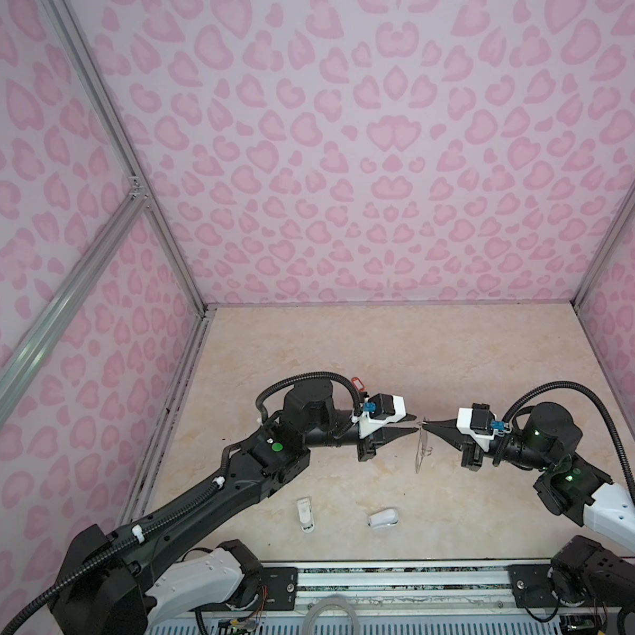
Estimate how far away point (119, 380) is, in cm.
89.6
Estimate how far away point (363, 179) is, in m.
0.959
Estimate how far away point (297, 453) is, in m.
0.566
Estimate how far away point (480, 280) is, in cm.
119.5
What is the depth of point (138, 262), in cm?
97.0
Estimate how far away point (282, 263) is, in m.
1.143
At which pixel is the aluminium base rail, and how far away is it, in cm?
(275, 596), 73.7 cm
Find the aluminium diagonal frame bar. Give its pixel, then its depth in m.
(30, 339), 0.637 m
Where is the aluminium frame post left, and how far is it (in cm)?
(87, 61), 74.0 cm
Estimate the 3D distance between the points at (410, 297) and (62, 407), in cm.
90.6
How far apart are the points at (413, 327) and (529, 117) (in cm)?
58.8
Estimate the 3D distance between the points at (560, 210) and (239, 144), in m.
0.803
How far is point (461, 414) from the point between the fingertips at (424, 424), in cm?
11.2
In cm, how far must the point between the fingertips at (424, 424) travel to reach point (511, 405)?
16.9
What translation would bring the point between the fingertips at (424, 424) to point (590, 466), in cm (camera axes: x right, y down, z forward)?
23.6, 4.4, -8.8
